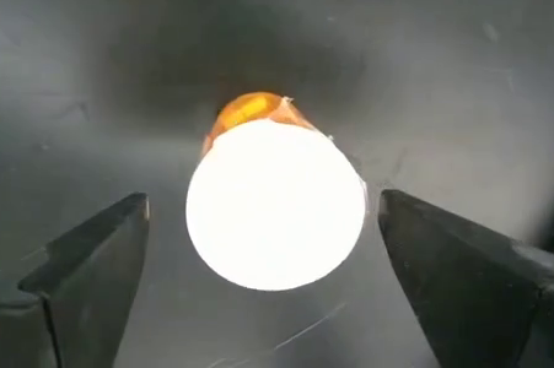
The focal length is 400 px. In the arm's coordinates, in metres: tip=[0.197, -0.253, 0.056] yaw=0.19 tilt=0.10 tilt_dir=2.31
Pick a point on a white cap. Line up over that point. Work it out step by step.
White cap: pixel (277, 207)
Spot straight below the gripper: (273, 210)
Offset right in the image ≈ 0.001 m
Offset up in the image ≈ 0.004 m
Image right, in the arm's axes = (cos(yaw), sin(yaw)) = (cos(0.19), sin(0.19)) = (0.982, 0.189)
Image up, in the arm's axes = (-sin(yaw), cos(yaw)) = (-0.189, 0.982)
Move = offset right × image right + offset up × image up = 0.001 × (0.982, 0.189) + 0.004 × (-0.189, 0.982) = (0.000, 0.004) m
Target = tip + move = (0.197, -0.253) + (0.000, 0.004) = (0.197, -0.249) m
Length of the move = √(0.000² + 0.004²) = 0.004 m
Lined up to begin with (within 0.02 m)? 0.004 < 0.02, so yes
